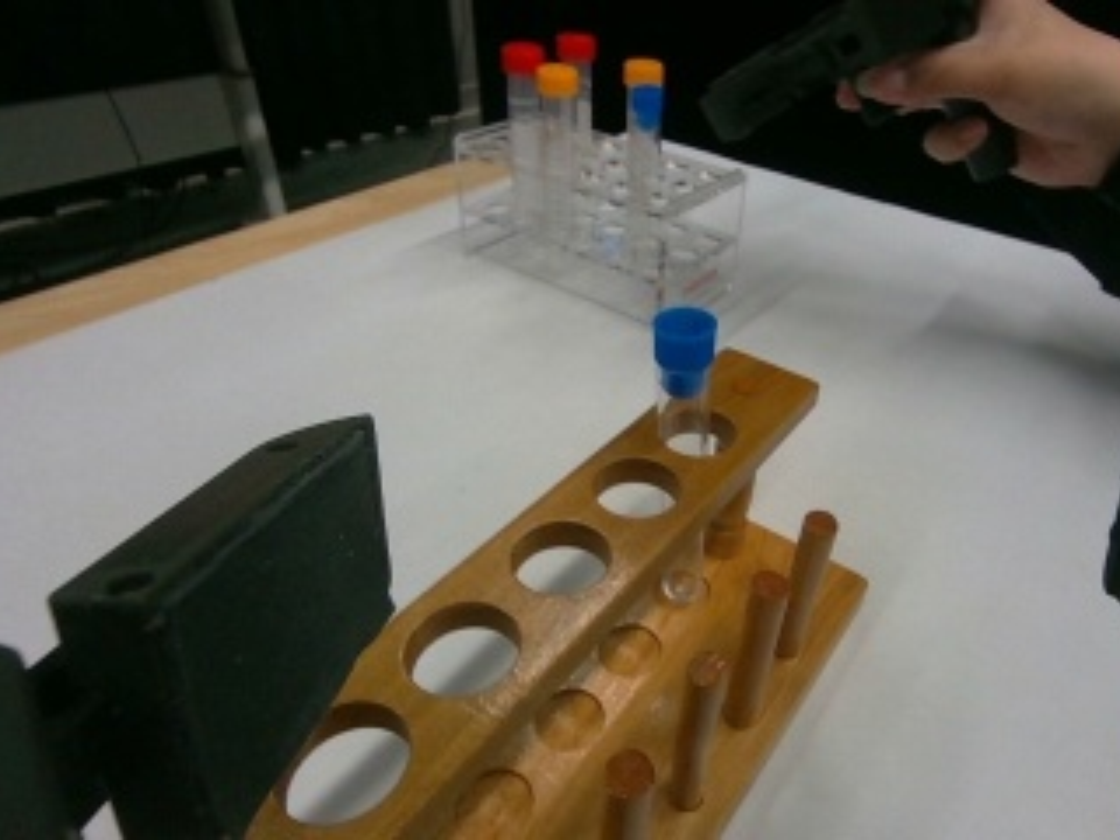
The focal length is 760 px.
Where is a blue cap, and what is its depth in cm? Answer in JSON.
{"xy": [684, 323], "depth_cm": 19.1}
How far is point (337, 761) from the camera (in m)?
0.220
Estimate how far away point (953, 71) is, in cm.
32.9
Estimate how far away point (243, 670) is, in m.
0.063
